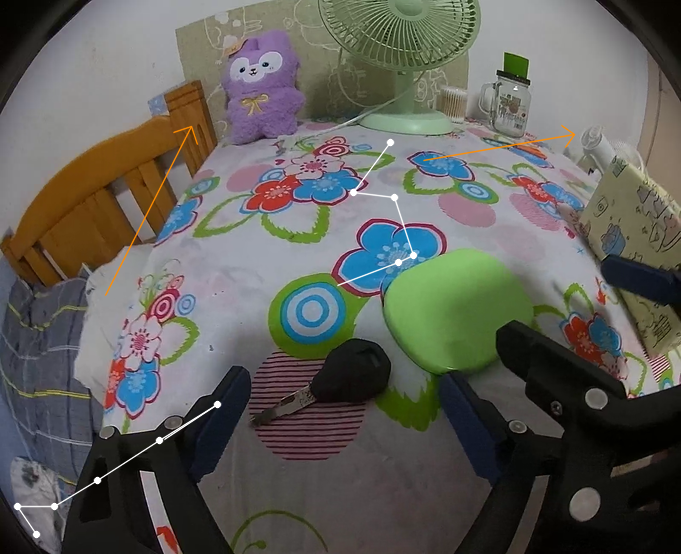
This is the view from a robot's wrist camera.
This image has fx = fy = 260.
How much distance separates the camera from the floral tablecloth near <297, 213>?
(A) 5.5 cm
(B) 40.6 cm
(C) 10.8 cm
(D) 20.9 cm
(D)
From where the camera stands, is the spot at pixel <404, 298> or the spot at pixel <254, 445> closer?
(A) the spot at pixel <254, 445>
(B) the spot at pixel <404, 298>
(A)
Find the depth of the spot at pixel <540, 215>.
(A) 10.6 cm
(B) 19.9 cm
(B)
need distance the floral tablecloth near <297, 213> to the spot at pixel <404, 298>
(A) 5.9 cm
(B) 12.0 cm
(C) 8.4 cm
(B)
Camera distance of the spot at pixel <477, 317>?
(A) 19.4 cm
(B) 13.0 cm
(B)
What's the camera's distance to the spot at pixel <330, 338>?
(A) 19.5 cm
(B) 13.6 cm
(B)
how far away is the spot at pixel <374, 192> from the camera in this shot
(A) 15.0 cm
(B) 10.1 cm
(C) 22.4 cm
(C)
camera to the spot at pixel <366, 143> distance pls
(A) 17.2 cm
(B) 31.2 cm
(B)
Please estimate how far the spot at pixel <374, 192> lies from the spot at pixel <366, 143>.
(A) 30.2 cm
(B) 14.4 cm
(B)
